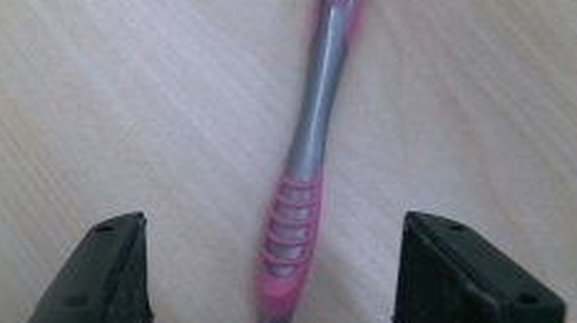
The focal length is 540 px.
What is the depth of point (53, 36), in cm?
15.0
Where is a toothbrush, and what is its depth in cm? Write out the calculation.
Location: (302, 207)
Edges: (269, 216), (316, 227)
Span in pixels = √((316 − 269)² + (227 − 216)²) = 48 px
Real span ≈ 1.1 cm
Depth = focal length × real span ÷ span in pixels = 540 × 1.1 ÷ 48 = 12.4 cm
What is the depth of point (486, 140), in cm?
14.5
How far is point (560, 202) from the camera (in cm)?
14.3
